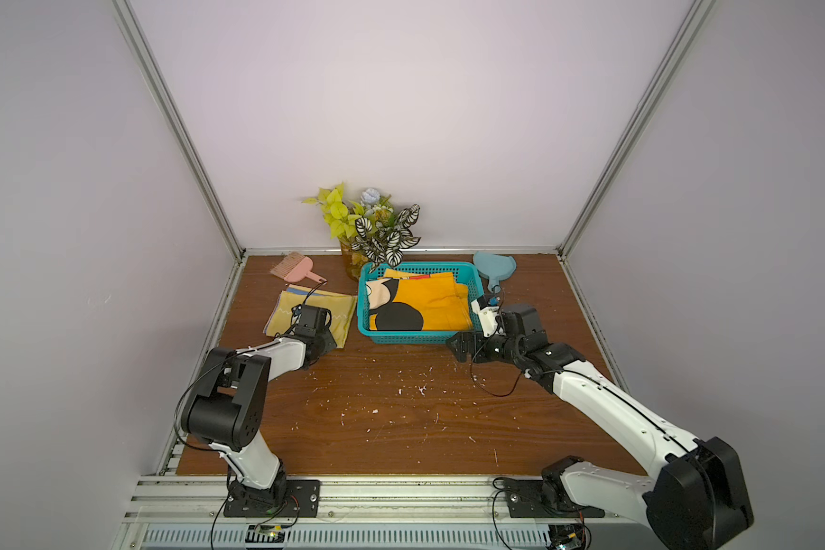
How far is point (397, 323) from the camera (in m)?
0.956
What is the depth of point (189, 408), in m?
0.481
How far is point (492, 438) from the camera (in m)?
0.833
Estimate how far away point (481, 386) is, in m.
0.914
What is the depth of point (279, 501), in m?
0.672
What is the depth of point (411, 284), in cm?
105.2
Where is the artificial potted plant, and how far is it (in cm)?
(375, 229), 93.2 cm
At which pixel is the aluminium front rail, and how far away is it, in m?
(155, 535), 0.717 m
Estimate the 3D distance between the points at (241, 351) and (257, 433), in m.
0.124
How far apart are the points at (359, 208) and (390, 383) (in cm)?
49.8
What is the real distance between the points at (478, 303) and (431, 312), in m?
0.240
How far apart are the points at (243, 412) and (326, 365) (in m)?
0.485
